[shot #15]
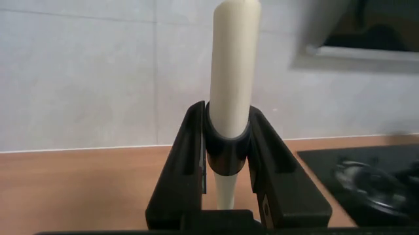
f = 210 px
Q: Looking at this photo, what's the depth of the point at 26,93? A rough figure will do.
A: about 56 cm
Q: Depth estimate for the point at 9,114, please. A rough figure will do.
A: about 58 cm
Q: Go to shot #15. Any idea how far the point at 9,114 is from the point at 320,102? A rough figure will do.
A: about 103 cm
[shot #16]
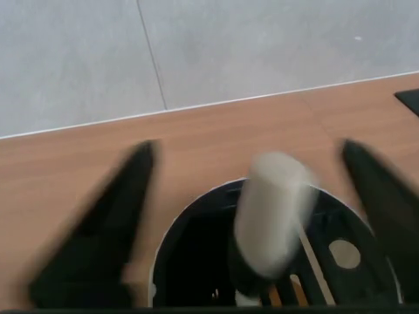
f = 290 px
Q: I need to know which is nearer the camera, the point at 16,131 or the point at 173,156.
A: the point at 173,156
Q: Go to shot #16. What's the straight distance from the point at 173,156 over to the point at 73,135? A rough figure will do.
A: about 23 cm
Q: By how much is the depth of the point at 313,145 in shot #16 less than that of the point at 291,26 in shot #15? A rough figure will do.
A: 10 cm
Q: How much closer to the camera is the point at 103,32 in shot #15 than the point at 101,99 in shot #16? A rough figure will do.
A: 12 cm
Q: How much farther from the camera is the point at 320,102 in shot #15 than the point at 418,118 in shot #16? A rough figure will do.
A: 32 cm
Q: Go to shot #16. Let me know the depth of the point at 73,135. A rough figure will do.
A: about 59 cm
